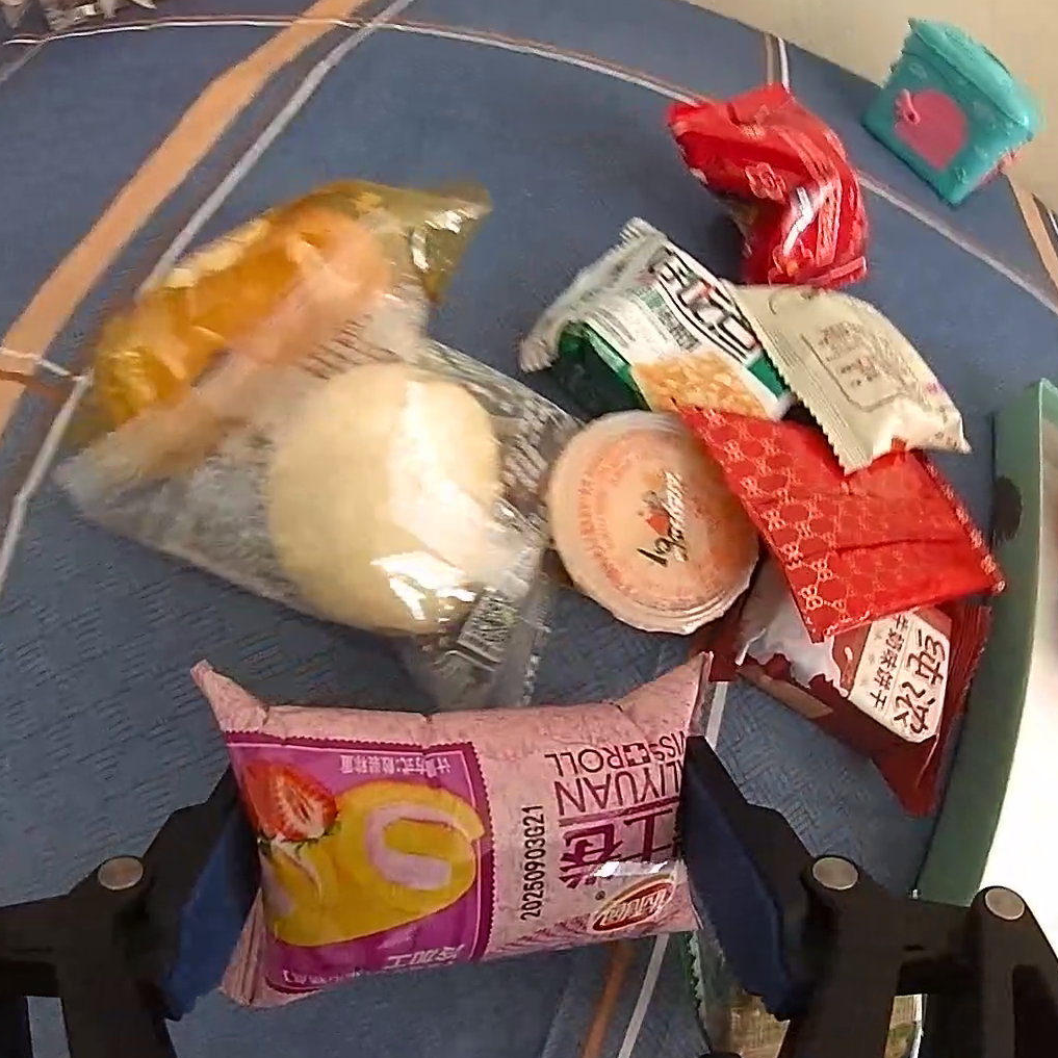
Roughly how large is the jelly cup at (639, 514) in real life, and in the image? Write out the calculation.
True size ≈ 4.8 cm
Endpoints: (585, 427), (707, 623)
Size in the image = sqrt((707 - 585)^2 + (623 - 427)^2) = 231 px
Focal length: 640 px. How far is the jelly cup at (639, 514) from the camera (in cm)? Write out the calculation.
Distance = focal length * true size / size in the image = 640 * 4.8 / 231 = 13.3 cm
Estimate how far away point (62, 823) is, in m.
0.131
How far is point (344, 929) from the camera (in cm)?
8.3
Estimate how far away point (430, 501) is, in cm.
11.6
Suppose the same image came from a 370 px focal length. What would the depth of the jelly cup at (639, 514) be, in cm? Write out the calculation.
Distance = focal length * true size / size in the image = 370 * 4.8 / 231 = 7.7 cm
